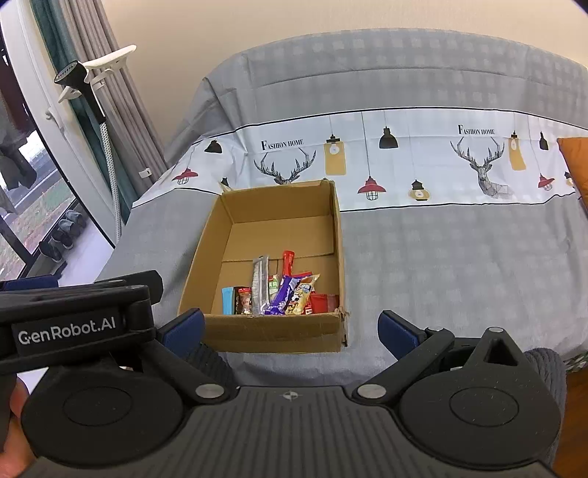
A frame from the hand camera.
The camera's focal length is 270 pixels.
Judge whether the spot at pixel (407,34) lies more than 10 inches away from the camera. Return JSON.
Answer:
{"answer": true}
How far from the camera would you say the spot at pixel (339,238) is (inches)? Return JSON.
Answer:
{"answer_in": 19.2}
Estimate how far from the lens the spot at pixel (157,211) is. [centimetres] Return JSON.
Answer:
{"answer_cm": 60.8}
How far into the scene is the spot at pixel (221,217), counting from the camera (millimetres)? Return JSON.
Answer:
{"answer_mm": 664}
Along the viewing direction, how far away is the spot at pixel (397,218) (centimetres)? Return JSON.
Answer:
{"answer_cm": 66.4}
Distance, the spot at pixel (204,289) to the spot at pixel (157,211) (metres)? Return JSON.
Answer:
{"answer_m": 0.239}
